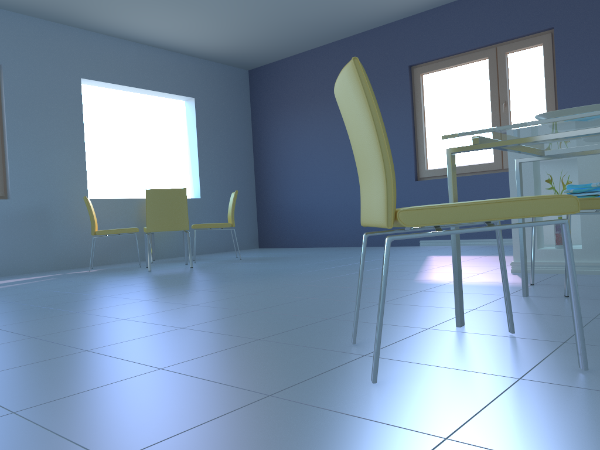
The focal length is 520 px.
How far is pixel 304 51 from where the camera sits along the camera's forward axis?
6598mm

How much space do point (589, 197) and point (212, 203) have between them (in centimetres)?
514

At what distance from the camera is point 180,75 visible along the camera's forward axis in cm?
640

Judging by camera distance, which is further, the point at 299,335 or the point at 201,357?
the point at 299,335

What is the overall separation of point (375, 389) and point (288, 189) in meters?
5.88

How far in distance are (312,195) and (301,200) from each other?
20cm

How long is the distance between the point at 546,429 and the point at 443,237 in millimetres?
4793

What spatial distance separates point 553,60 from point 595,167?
2637 mm

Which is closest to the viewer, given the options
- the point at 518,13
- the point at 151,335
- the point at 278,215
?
the point at 151,335

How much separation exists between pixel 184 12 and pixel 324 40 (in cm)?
179

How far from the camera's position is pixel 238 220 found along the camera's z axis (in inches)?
277

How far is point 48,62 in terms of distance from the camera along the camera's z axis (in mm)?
5185

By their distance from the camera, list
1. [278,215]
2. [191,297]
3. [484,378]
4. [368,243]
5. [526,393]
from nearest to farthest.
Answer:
[526,393], [484,378], [191,297], [368,243], [278,215]

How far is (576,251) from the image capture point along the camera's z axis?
8.77ft

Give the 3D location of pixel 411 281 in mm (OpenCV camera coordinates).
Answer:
(593, 300, 2761)

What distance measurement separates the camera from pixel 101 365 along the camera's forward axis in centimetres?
140

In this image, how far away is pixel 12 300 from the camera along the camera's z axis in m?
2.93

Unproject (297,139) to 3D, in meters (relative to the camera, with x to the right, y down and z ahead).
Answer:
(-0.03, -1.12, 6.76)

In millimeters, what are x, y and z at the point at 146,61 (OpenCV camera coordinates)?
(-1787, -1903, 6038)

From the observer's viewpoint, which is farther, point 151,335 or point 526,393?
point 151,335

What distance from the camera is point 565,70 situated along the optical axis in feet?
15.3

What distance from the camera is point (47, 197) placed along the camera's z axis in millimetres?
5126

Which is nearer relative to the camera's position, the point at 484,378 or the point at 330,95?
the point at 484,378
